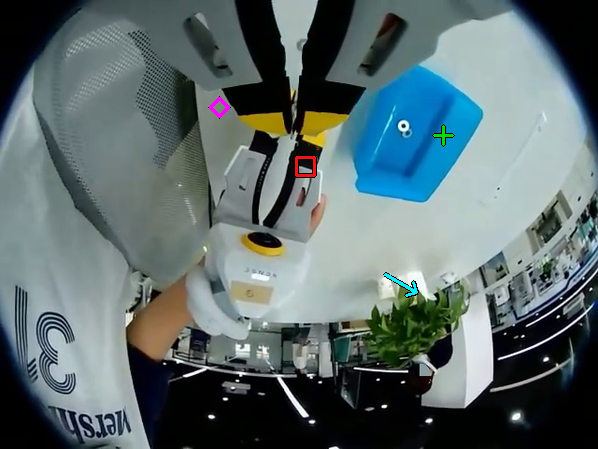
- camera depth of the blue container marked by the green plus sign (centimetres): 19.0
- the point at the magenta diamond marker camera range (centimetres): 19.3
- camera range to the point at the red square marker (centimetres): 16.3
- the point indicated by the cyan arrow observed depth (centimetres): 52.6
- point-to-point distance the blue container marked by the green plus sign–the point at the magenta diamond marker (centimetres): 28.9
